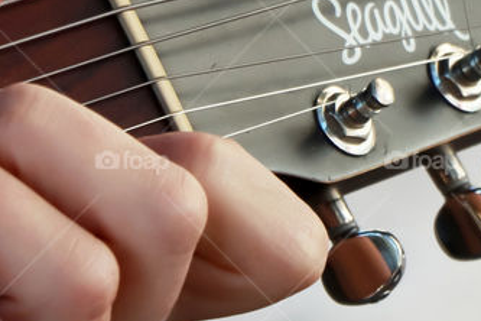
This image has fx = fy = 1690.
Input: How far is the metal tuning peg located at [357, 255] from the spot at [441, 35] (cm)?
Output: 5.7 centimetres
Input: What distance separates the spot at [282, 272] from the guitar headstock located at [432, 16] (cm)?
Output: 7.4 centimetres
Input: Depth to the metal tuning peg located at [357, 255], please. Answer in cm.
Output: 37.9 centimetres
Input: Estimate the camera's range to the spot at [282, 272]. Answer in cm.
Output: 37.2 centimetres
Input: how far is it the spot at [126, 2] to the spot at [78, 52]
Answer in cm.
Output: 1.6 centimetres
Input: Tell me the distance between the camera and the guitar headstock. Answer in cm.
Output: 39.6 centimetres
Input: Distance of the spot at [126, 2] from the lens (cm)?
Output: 37.6 centimetres
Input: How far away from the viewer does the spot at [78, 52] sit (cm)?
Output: 37.3 centimetres
